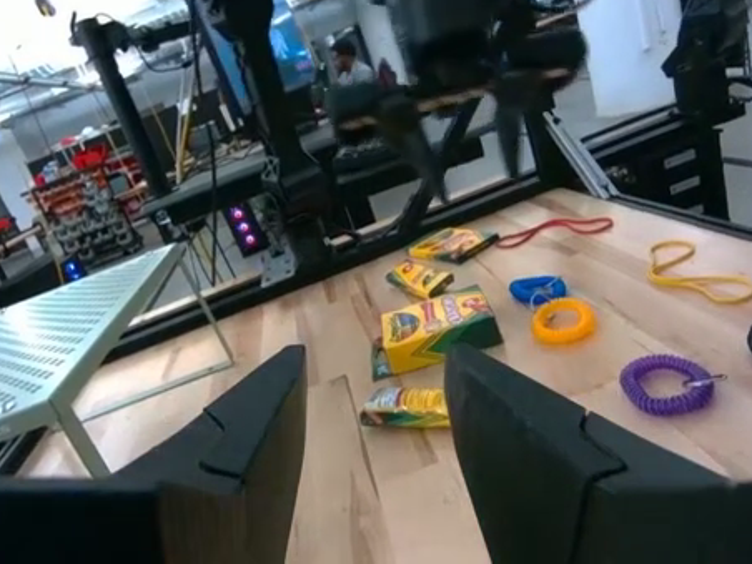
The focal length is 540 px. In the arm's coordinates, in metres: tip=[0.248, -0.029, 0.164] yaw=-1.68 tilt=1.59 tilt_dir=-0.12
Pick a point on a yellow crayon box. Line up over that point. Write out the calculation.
Yellow crayon box: at (445, 321)
Going straight down, the gripper lands: below the picture
Offset right in the picture ~ 0.033 m
Offset up in the picture ~ 0.325 m
Picture right, in the arm's axes = (cos(yaw), sin(yaw)) = (cos(-1.68), sin(-1.68)) = (-0.109, -0.994)
Picture up, in the arm's axes = (-sin(yaw), cos(yaw)) = (0.994, -0.109)
Move = offset right * picture right + offset up * picture up = 0.033 * (-0.109, -0.994) + 0.325 * (0.994, -0.109) = (0.319, -0.068) m
New position = tip + move = (0.248, -0.029) + (0.319, -0.068) = (0.567, -0.097) m
Distance to move = sqrt(0.319**2 + (-0.068)**2) = 0.326 m
Lined up before the move (within 0.02 m)? 0.326 >= 0.02, so no
